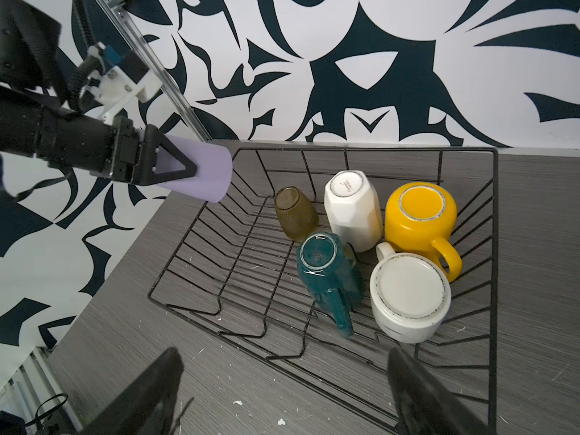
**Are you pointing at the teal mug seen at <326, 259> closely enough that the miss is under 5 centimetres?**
no

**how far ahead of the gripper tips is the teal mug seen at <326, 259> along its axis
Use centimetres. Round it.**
about 18 centimetres

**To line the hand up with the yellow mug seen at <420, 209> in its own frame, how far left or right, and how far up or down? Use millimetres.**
right by 170 millimetres; down by 36 millimetres

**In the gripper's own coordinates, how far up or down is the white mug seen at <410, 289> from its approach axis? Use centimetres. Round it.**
down by 10 centimetres

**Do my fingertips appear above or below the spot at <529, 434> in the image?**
above

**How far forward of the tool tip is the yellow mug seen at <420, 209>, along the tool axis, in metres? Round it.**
about 0.21 metres

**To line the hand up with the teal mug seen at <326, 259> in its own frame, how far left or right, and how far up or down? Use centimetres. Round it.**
right by 5 centimetres; down by 8 centimetres

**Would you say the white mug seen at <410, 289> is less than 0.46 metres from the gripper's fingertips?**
yes

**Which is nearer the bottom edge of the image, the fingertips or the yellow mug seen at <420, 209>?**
the fingertips

